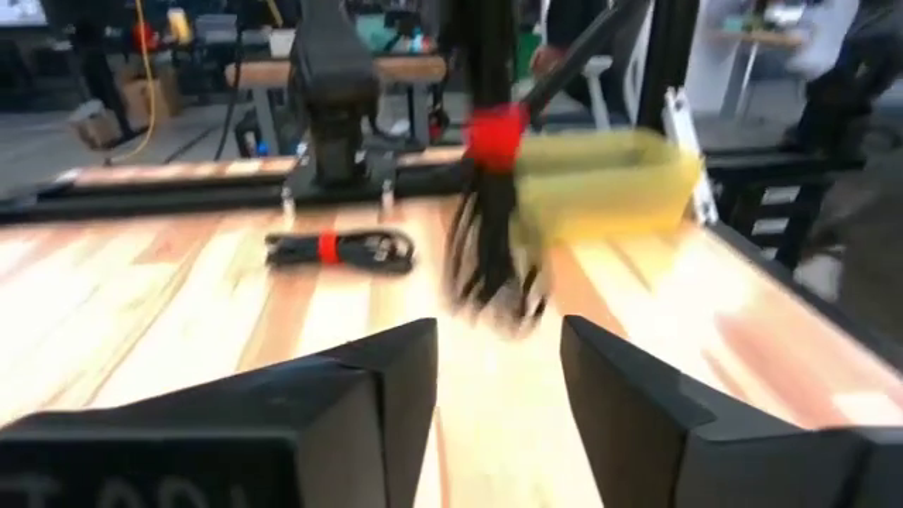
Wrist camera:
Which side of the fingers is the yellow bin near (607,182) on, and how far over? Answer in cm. 12.1 centimeters to the right
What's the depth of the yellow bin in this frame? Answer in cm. about 39.9 centimeters
